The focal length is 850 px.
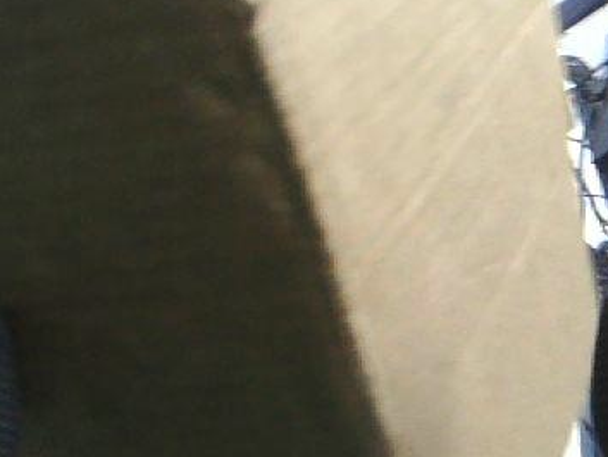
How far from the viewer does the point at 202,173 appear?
10.4 cm

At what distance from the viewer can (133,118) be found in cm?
10.3

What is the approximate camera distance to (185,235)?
110 millimetres

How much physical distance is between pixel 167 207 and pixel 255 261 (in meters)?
0.013

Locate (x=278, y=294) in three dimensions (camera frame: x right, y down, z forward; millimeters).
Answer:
(-3, 8, 110)

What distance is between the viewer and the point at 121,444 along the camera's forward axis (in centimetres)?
13.0

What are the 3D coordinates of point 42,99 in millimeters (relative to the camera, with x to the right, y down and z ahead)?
(-33, -16, 105)

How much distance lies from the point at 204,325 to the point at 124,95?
33 mm

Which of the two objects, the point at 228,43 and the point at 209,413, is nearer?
the point at 228,43

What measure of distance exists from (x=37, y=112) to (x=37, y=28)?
0.011 metres

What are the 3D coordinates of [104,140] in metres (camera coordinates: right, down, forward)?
(-0.025, -0.011, 0.106)

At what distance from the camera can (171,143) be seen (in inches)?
4.07

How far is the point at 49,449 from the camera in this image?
0.134m

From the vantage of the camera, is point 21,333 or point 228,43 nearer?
point 228,43

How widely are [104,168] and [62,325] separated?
2.7 cm

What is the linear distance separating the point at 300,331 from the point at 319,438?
17 mm

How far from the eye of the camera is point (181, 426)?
0.125 meters

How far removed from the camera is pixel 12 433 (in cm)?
12.1

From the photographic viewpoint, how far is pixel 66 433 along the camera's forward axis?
132 millimetres
